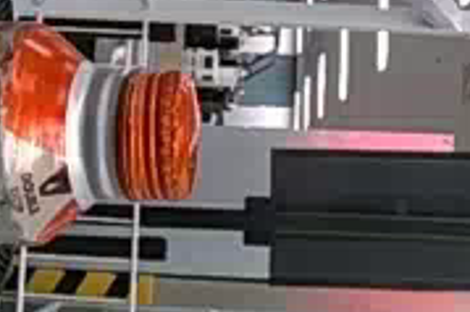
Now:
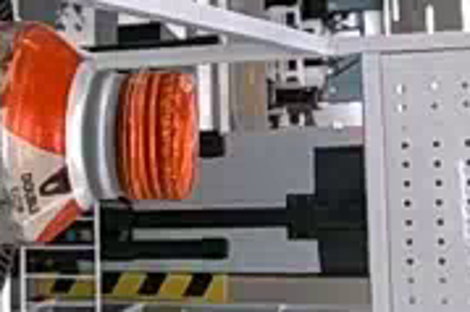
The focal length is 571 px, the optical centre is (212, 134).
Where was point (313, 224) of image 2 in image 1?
[272, 229]
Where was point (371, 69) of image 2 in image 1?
out of view
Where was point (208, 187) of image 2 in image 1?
hidden
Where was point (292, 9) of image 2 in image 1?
hidden
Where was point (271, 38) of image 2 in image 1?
out of view
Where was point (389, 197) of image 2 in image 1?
out of view
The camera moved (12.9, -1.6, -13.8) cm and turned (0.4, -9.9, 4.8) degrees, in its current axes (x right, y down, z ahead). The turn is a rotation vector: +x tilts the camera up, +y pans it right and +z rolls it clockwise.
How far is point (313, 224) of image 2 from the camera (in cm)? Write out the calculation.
Match in image 1: (272, 229)
Lens distortion: small
With the camera's turn undone = (272, 229) rotated by (-0.4, 9.9, -4.8) degrees = (383, 227)
Parallax in x = 383 − 313 = 70 px
Pixels from centre = 383 − 212 = 171 px
Depth = (focal length × move right − pixels from centre × move ahead) ÷ parallax = (571 × 12.9 − 171 × (-13.8)) ÷ 70 = (7365.9 − (-2359.8)) ÷ 70 = 9725.7 ÷ 70 = 138.9 cm
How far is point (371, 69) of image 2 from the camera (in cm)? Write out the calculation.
Match in image 1: out of view, so can't triangulate
Depth by eye ≈ 48.4 cm
